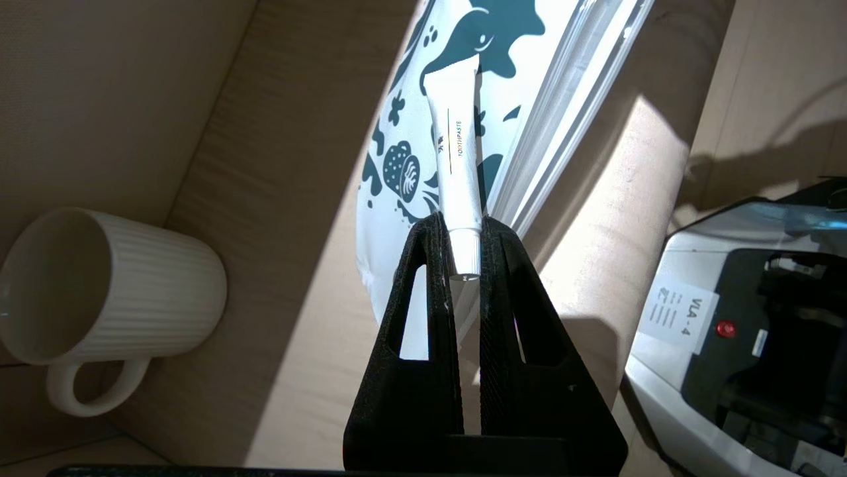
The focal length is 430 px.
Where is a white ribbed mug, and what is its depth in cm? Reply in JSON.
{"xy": [113, 283], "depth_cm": 23.6}
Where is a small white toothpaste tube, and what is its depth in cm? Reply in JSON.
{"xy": [451, 81], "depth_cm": 12.9}
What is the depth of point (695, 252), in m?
0.70
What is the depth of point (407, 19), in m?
0.32
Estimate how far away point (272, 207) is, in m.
0.33
